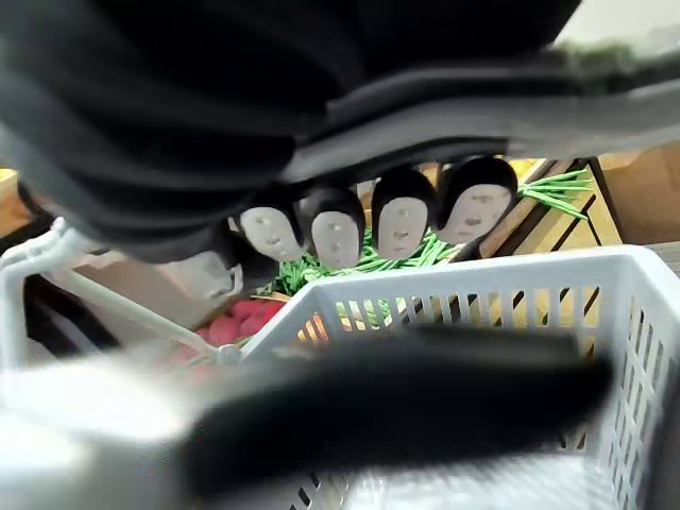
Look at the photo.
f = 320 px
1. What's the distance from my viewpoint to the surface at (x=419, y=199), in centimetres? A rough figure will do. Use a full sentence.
The distance from the camera to the surface at (x=419, y=199) is 7 centimetres.
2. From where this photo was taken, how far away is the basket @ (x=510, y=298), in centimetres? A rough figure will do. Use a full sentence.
The basket @ (x=510, y=298) is at a depth of 25 centimetres.
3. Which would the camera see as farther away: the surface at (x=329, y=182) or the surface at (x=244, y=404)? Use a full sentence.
Given the surface at (x=329, y=182) and the surface at (x=244, y=404), the farther one from the lens is the surface at (x=244, y=404).
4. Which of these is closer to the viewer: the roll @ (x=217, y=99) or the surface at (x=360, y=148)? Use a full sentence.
I don't see the roll anywhere in the frame.
